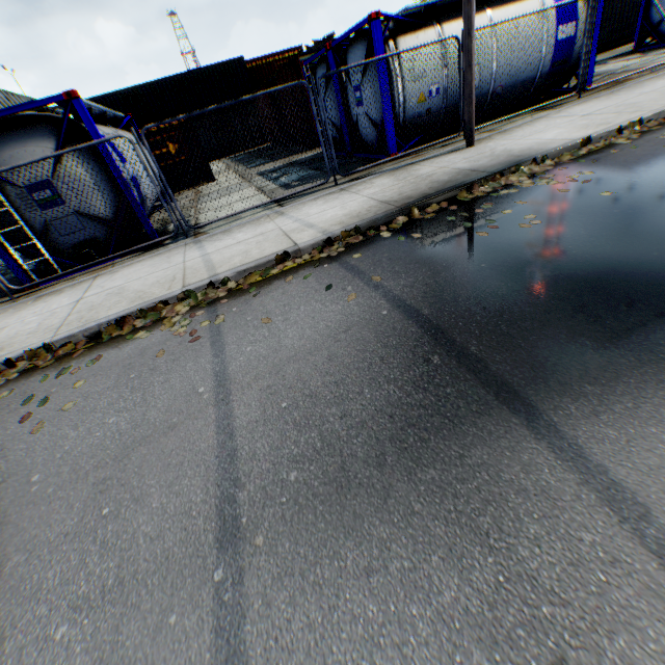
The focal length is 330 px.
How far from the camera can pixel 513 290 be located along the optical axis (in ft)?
10.6

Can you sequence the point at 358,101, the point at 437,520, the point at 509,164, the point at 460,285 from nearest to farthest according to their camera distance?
the point at 437,520 < the point at 460,285 < the point at 509,164 < the point at 358,101

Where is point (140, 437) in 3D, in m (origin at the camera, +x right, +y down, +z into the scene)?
(-1.65, 0.91, 2.87)

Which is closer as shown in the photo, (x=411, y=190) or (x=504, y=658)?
(x=504, y=658)

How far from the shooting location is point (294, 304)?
4125 millimetres

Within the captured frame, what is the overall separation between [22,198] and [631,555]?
9393mm

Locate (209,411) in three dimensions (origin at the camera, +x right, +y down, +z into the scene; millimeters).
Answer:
(-1079, 697, 2914)

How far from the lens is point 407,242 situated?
480 centimetres

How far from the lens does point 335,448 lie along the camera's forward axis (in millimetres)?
2287

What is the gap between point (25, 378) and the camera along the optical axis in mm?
4340

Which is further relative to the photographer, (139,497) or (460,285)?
(460,285)

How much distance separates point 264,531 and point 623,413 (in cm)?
224

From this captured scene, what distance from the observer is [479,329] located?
9.50ft

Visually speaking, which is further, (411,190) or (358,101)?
(358,101)

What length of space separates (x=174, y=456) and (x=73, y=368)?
8.82ft

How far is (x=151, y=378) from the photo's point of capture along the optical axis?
3.58 metres

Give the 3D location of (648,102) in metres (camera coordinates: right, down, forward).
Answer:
(6.73, -4.90, 7.07)

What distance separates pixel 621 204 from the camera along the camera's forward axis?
4.11 meters

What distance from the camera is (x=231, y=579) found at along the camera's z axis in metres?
1.78

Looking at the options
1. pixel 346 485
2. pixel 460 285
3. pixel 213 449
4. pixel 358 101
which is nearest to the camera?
pixel 346 485

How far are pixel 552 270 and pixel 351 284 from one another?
84.3 inches

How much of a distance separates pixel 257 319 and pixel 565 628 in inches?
140

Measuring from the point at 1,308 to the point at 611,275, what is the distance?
9.96 meters
